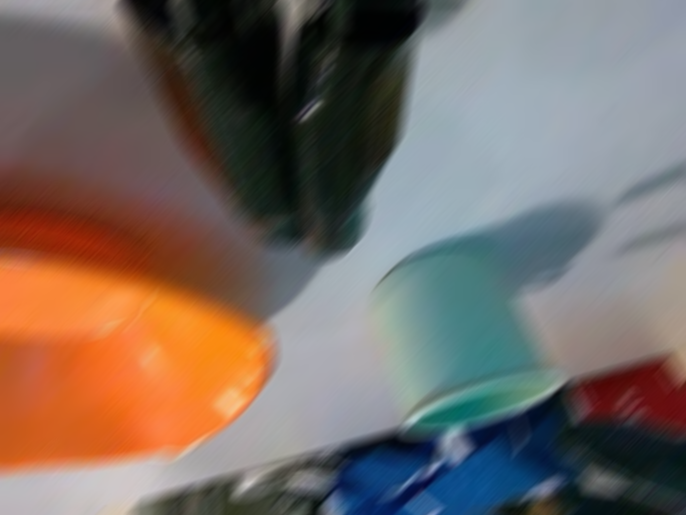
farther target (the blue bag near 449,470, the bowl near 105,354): the blue bag
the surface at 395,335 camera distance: 23.0 centimetres
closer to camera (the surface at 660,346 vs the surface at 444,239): the surface at 444,239
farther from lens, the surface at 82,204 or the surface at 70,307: the surface at 70,307
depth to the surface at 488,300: 22.2 centimetres
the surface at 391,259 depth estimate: 23.3 centimetres
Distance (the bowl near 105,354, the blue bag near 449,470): 52.5 centimetres
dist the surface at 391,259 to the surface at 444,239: 2.9 centimetres
